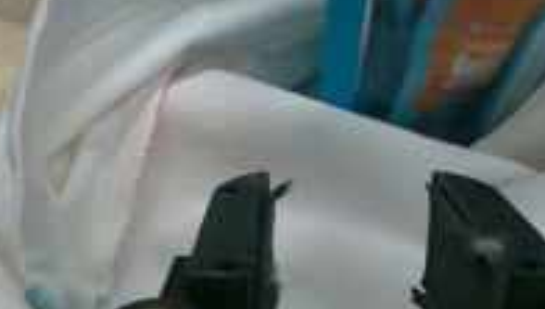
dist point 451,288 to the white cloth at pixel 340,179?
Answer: approx 97 millimetres
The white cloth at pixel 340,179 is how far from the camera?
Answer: 184 millimetres.
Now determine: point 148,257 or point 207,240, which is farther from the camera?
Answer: My answer is point 148,257.
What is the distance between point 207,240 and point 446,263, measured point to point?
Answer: About 37 millimetres.
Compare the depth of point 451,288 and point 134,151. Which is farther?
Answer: Point 134,151, by depth.
